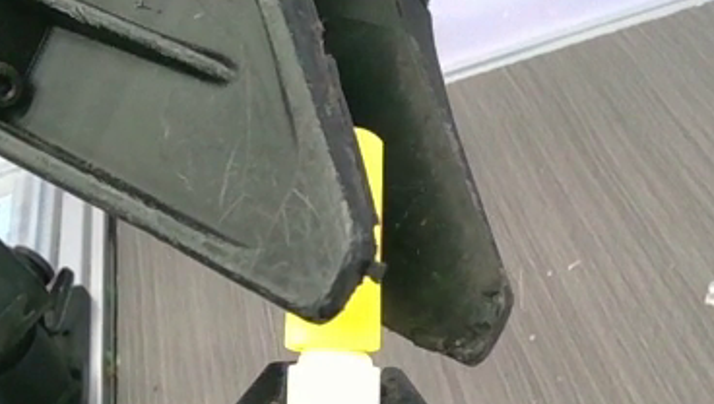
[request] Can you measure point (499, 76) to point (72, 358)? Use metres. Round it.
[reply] It comes to 0.43 m.
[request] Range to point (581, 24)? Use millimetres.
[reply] That's 781 mm.
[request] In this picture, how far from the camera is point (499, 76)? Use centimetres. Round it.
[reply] I'd estimate 75 cm.
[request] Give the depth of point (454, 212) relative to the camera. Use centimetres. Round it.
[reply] Point (454, 212) sits about 13 cm away.
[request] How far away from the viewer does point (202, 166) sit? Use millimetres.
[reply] It's 113 mm away.
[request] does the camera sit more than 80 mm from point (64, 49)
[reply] Yes.
